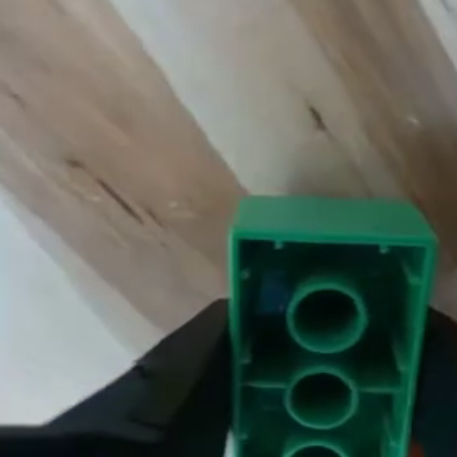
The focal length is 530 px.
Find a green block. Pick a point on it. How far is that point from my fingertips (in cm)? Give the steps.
Where the fingertips would meet: at (321, 326), depth ≈ 11.0 cm
Green block: at (331, 256), depth ≈ 8.8 cm
Ahead = object depth - fingertip depth = 8.8 - 11.0 = -2.2 cm
Right of the fingertips ≈ 0.0 cm
Down from the fingertips ≈ -1.5 cm
Straight-line distance = √(ahead² + right² + down²) = √((-2.2)² + 0.0² + (-1.5)²) = 2.7 cm
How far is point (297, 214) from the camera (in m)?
0.09
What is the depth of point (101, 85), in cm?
9.7
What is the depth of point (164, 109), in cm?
9.8
